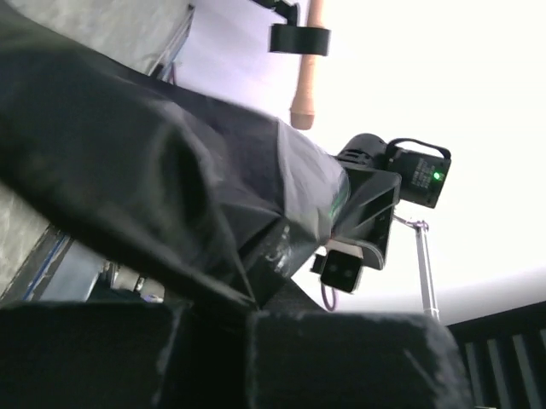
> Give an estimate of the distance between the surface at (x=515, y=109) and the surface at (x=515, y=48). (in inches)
5.8 inches
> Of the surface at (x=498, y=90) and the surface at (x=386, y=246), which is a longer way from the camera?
the surface at (x=498, y=90)
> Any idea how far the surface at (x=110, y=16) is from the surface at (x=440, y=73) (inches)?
26.8 inches
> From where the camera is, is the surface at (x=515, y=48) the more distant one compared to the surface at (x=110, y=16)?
yep
